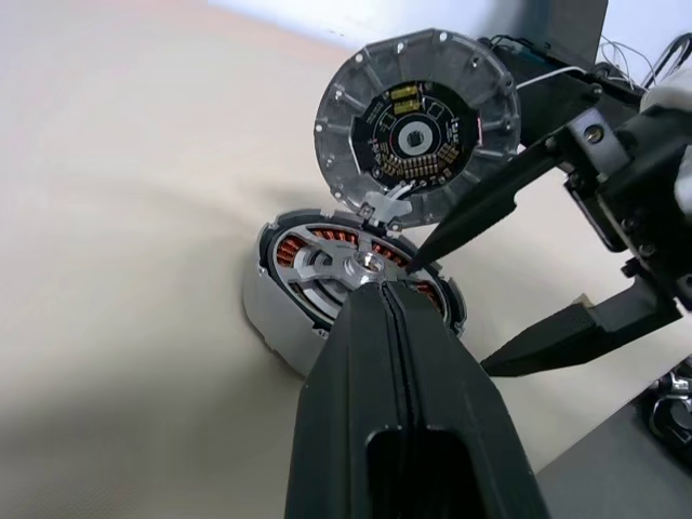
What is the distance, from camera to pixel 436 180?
177 mm

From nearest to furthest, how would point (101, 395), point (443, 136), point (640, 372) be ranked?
point (101, 395) < point (443, 136) < point (640, 372)

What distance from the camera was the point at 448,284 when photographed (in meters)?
0.180

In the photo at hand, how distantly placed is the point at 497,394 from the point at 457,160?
12.5cm

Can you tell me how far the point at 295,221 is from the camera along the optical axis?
17.5 centimetres

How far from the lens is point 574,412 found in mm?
203

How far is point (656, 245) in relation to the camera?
142 millimetres

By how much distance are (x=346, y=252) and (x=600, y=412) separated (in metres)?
0.153

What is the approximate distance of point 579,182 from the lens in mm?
152

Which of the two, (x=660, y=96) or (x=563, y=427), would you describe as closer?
(x=660, y=96)

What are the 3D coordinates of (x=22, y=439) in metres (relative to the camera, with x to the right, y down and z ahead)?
(-0.088, 0.048, 0.113)

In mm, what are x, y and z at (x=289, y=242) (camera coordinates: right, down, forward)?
(-23, -8, 168)

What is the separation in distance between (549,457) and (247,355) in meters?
0.132

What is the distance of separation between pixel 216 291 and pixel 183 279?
1.5 cm

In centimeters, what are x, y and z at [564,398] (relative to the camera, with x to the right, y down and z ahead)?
(10.7, 6.7, 20.8)

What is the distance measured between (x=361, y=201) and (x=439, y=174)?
0.035 meters

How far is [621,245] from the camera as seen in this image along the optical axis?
15.9 cm

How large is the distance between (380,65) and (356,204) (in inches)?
2.27

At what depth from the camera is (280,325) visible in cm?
15.5

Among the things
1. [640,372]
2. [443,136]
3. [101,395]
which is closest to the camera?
[101,395]

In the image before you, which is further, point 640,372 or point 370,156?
point 640,372

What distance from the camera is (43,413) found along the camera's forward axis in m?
0.120
